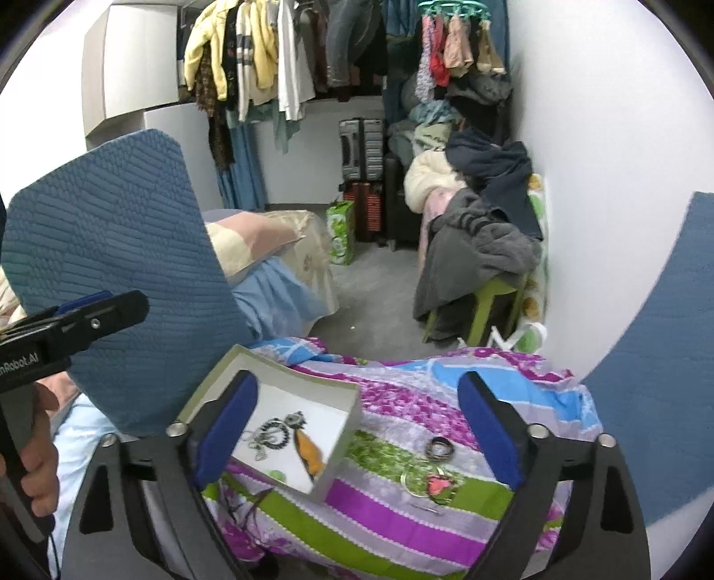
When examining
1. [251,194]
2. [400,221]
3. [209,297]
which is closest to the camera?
[209,297]

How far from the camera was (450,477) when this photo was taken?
0.35 metres

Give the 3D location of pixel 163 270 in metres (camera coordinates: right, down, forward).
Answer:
(-0.304, -0.042, 0.358)

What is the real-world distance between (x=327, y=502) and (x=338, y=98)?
229.4 centimetres

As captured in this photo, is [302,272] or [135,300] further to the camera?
[302,272]

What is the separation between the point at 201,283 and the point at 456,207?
787 mm

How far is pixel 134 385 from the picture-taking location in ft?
1.00

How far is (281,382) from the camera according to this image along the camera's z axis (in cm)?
47.8

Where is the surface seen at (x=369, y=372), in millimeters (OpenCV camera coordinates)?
(28, 145, 514)

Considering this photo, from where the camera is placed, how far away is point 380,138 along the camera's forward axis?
142.5 centimetres

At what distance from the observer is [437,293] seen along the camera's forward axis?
0.94 metres

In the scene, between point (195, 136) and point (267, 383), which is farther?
point (195, 136)

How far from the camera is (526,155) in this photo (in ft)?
2.95

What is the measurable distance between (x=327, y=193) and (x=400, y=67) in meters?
1.40

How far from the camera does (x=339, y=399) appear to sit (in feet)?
1.43

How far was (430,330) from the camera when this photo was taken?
108.0cm

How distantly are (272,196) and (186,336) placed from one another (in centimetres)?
242.6
